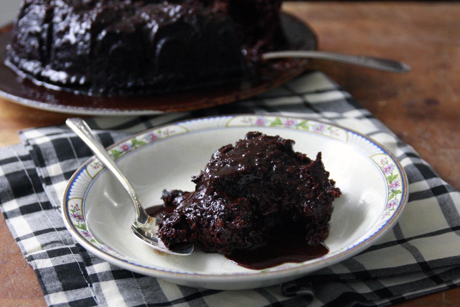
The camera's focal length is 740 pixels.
Question: Looking at this photo, is the chocolate cake at 251,197 or the silver spoon at 343,58 farther from where the picture was taken?
Answer: silver spoon

Question: Camera-to-point 173,171 range? I need it in cm. Number only.
Answer: 46.8

Question: Which is closer: point 104,204, point 212,30?
Answer: point 104,204

Question: Distance of point 148,109 from the lens? I need it in cm. Number only.
Answer: 53.3

Question: Checking: how far is the silver spoon at 343,58 from the chocolate cake at 251,197? I need it in cm. Number only.
Answer: 25.5

